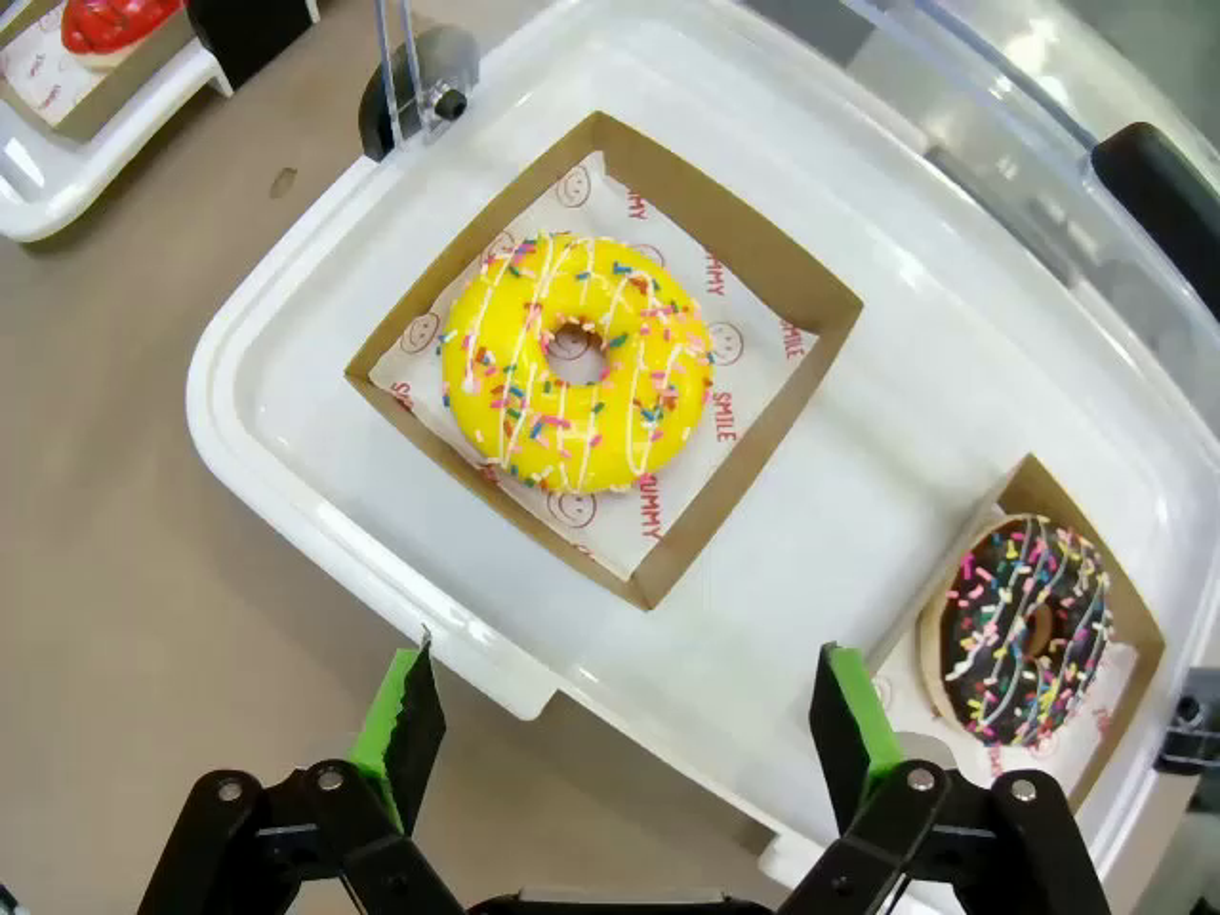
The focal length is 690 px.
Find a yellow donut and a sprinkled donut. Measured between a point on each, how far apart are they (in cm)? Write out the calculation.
Yellow donut: pixel (565, 437), depth ≈ 21.8 cm
Sprinkled donut: pixel (1018, 633), depth ≈ 22.4 cm
Gap in the image plane ≈ 18.3 cm
Depth gap = 22.4 − 21.8 = 0.6 cm
Total distance = √(gap in the image plane² + depth gap²) = √(18.3² + 0.6²) = 18.3 cm
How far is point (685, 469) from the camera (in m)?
0.250
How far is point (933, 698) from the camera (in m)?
0.241
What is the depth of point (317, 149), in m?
0.263
